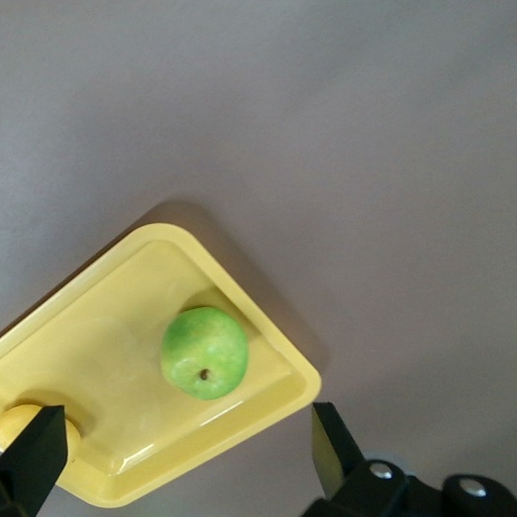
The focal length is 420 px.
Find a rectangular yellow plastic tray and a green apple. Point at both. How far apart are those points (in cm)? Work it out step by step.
Rectangular yellow plastic tray: pixel (83, 352), depth ≈ 43.3 cm
Green apple: pixel (206, 341), depth ≈ 35.4 cm
Difference across the image ≈ 13.3 cm
Depth difference = 43.3 − 35.4 = 7.9 cm
Distance = √(difference across the image² + depth difference²) = √(13.3² + 7.9²) = 15.5 cm
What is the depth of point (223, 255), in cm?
38.6
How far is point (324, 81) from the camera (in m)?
0.317
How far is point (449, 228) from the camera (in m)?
0.383
